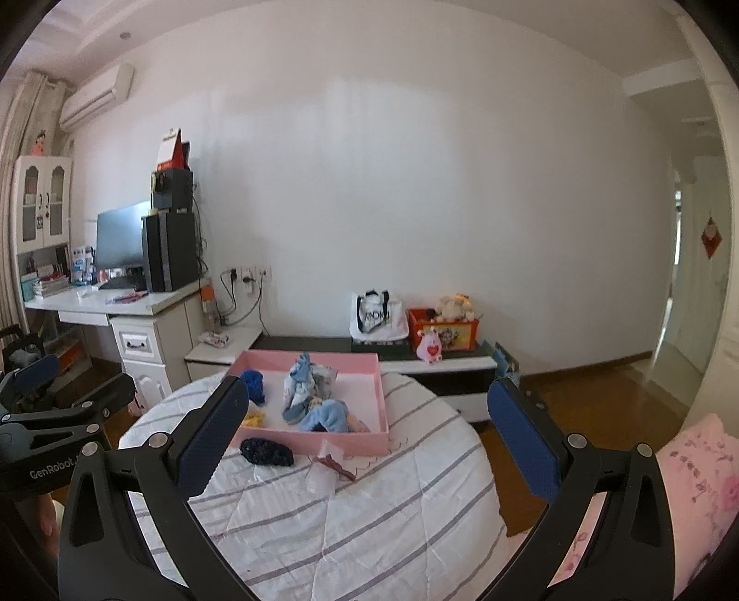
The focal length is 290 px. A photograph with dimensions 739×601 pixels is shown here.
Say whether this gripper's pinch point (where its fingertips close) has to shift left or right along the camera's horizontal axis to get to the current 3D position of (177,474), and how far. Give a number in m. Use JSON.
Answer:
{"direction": "left", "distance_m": 0.052}

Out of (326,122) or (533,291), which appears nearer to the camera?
(326,122)

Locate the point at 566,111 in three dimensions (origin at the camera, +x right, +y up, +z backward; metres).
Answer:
(1.420, 1.329, -1.311)

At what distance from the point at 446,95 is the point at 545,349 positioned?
181.8cm

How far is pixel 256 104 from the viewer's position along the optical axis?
1278mm

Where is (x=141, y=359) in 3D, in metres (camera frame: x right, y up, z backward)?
(-1.067, -0.285, -1.017)

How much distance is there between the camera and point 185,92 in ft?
3.950

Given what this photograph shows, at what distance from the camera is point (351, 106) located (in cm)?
132.0

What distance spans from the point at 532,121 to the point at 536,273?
1.018 meters

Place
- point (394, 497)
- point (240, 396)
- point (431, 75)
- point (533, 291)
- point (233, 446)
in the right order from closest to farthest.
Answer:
point (240, 396) < point (394, 497) < point (233, 446) < point (431, 75) < point (533, 291)

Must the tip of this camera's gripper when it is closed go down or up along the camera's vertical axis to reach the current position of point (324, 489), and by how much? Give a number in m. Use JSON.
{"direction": "down", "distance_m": 0.203}

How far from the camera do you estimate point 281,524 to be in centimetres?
24.5

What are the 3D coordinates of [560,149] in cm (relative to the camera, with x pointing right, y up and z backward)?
(130.1, 100.9, -139.4)

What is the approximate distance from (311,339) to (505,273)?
122.4 cm

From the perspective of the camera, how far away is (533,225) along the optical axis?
152.7 centimetres

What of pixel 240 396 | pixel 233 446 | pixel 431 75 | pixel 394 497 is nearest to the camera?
pixel 240 396

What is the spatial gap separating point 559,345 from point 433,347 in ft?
3.916

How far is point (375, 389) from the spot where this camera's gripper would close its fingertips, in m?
0.436

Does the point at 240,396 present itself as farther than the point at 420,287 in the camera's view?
No

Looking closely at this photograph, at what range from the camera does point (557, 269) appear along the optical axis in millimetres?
1605

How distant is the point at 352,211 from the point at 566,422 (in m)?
1.823

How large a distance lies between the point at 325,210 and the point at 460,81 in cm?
116.6

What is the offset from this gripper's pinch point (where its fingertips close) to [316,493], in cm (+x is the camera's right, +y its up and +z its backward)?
(-6.4, -20.8, -16.8)

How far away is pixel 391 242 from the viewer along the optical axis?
1520 mm

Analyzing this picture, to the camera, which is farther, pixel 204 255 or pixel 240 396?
pixel 204 255

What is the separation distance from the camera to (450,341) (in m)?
1.436

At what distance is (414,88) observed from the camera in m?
1.302
